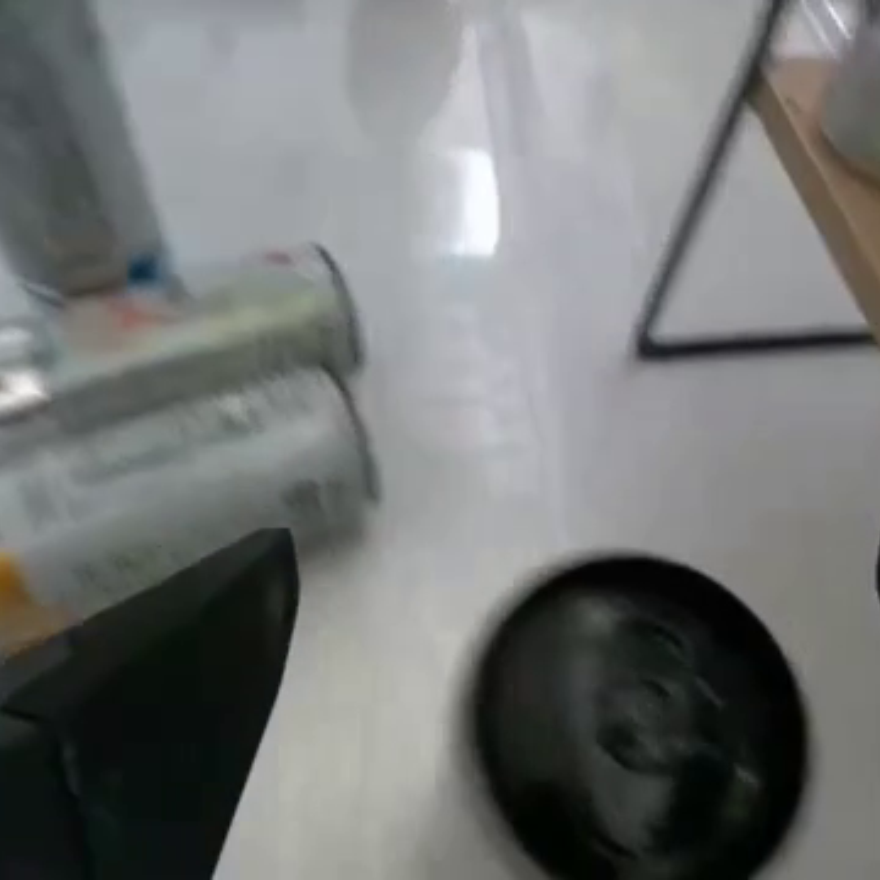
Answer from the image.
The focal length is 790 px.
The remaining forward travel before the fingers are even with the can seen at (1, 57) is 15 centimetres.
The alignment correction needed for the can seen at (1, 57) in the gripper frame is 16 centimetres to the left and 8 centimetres up.
